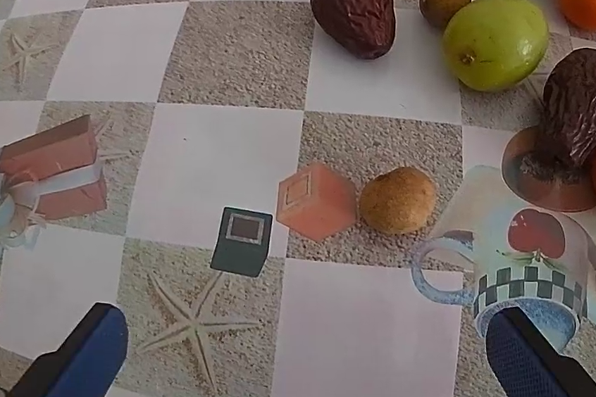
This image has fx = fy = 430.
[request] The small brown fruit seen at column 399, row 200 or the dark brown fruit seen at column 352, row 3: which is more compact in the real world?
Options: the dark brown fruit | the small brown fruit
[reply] the small brown fruit
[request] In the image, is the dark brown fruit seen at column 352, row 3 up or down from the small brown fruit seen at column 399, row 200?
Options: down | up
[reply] up
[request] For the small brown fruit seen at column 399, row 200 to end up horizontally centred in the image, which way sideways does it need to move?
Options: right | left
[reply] left
